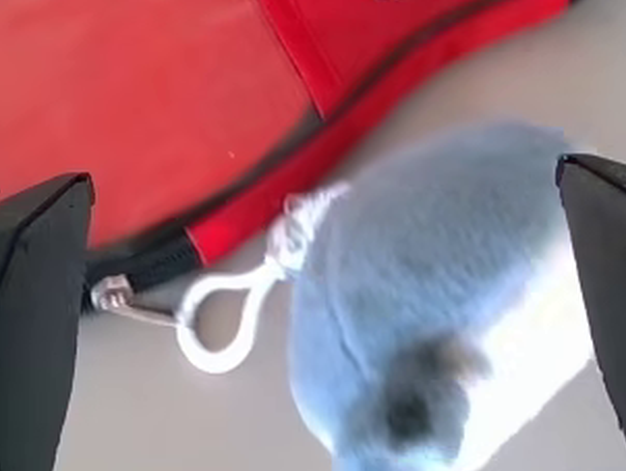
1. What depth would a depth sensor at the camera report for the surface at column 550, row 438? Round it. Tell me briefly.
I'd estimate 23 cm.
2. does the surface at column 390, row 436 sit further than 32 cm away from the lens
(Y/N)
N
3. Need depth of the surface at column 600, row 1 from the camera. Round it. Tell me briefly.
30 cm or so.
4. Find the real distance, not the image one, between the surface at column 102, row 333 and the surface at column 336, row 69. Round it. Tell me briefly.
Approximately 12 cm.
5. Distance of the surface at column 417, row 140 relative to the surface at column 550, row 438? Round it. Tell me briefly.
Around 10 cm.
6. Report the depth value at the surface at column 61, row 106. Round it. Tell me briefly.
Maybe 29 cm.
